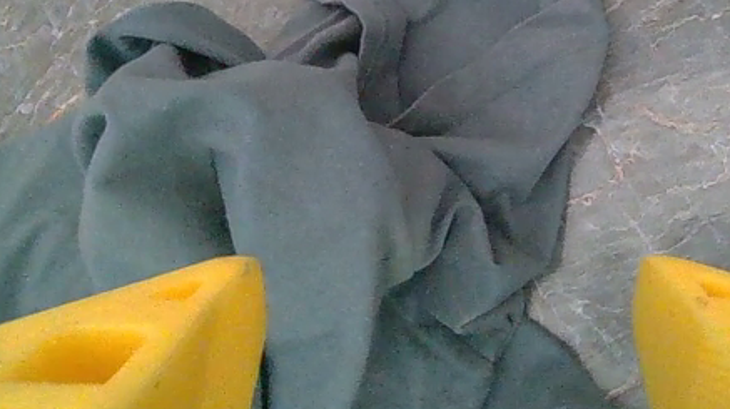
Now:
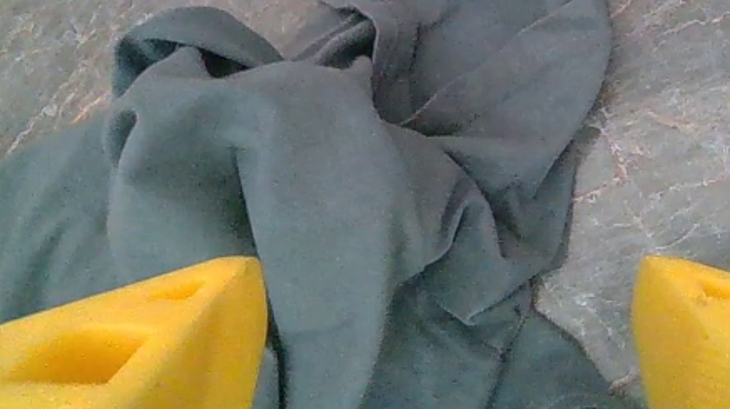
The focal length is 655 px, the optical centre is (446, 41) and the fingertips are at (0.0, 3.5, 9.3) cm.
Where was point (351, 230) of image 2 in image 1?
[336, 237]
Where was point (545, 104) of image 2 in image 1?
[538, 103]
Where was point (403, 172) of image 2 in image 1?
[390, 176]
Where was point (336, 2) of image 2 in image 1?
out of view
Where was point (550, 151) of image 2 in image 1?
[544, 152]
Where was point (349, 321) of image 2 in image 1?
[335, 330]
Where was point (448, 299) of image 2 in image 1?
[438, 307]
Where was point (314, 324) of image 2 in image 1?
[298, 333]
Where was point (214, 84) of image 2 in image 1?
[190, 84]
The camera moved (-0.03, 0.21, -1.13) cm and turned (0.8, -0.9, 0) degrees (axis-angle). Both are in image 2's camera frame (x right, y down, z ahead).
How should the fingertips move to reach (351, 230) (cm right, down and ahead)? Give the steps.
Same point in image 1: (336, 237)
Lens distortion: small
With the camera's turn undone = (336, 237) rotated by (-0.8, 0.9, 0) degrees = (346, 246)
Parallax in y = 246 - 230 = 16 px
Pixels from centre = 246 - 41 = 205 px
Depth = (focal length * move down - pixels from centre * move ahead) / parallax = (655 * 0.21 - 205 * (-1.13)) / 16 = (137.55 - (-231.65)) / 16 = 369.2 / 16 = 23.1 cm
Right of the camera = (x - centre x) * depth / focal length = (351 - 446) * 23.1 / 655 = -3.4 cm
Down from the camera = (y - centre y) * depth / focal length = (230 - 41) * 23.1 / 655 = 6.7 cm
Offset = (right, down, depth) - fingertips = (-3.4, 6.7, 23.1) - (0.0, 3.5, 9.3) = (-3.4, 3.2, 13.8) cm
Is that point where the fingertips would close? no
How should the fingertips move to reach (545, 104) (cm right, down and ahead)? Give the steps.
Same point in image 1: (538, 103)
Lens distortion: small
With the camera's turn undone = (538, 103) rotated by (-0.8, 0.9, 0) degrees = (549, 112)
Parallax in y = 112 - 104 = 8 px, too small to triangulate
Estimated depth ~ 28.1 cm
Right of the camera = (x - centre x) * depth / focal length = (545 - 446) * 28.1 / 655 = 4.2 cm
Down from the camera = (y - centre y) * depth / focal length = (104 - 41) * 28.1 / 655 = 2.7 cm
Offset = (right, down, depth) - fingertips = (4.2, 2.7, 28.1) - (0.0, 3.5, 9.3) = (4.2, -0.8, 18.8) cm
Is that point where the fingertips would close? no
